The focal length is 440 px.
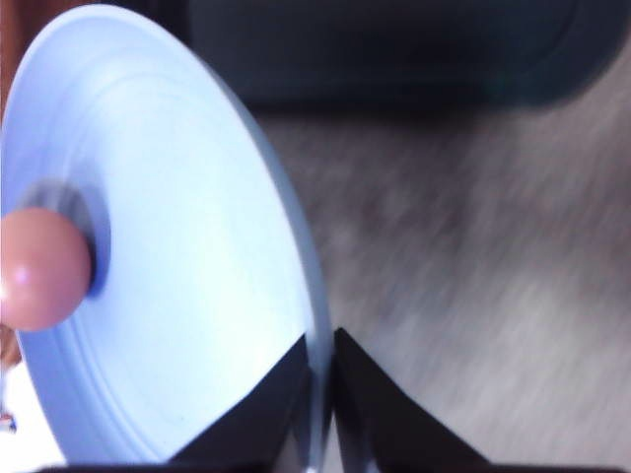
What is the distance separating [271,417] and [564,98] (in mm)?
116

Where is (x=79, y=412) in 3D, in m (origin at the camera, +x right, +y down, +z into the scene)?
(-0.112, 0.081, 0.206)

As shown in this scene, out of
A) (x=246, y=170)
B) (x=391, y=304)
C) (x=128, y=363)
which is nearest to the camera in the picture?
(x=246, y=170)

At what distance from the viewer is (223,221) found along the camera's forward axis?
0.14m

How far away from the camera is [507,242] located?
14.2 centimetres

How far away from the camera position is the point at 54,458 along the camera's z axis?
40.2cm

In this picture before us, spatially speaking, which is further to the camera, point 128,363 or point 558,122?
point 128,363

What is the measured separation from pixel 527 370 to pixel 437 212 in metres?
0.06

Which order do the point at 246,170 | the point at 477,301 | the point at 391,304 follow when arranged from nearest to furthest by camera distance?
the point at 246,170
the point at 477,301
the point at 391,304

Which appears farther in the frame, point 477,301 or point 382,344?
point 382,344

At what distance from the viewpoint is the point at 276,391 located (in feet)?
0.28

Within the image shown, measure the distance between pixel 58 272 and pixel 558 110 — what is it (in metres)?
0.19

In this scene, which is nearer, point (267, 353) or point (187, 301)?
point (267, 353)

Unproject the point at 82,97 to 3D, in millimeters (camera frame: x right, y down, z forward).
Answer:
(-91, -52, 168)

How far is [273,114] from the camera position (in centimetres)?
19.7

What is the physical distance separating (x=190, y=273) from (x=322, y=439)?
0.08m

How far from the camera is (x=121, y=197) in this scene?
17.7 centimetres

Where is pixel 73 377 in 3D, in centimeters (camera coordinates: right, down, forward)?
(-11.8, 6.7, 21.2)

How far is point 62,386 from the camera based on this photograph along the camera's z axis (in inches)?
8.26

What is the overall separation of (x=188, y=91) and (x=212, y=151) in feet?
0.06

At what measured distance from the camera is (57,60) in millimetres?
159

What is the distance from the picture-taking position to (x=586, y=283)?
0.13 m

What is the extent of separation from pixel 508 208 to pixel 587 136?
29 mm
